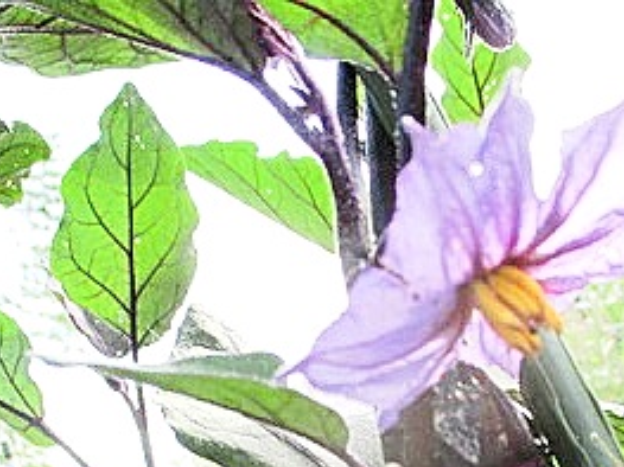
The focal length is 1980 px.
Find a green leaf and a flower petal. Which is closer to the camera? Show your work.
Green leaf: at (126, 224), depth ≈ 53.7 cm
Flower petal: at (463, 200), depth ≈ 32.3 cm
Compare the depths: 32.3 < 53.7
Closer to the camera: flower petal
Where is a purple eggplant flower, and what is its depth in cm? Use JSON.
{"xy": [485, 250], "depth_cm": 33.5}
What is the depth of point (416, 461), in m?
0.346
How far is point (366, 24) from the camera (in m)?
0.385
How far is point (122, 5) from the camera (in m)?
0.415
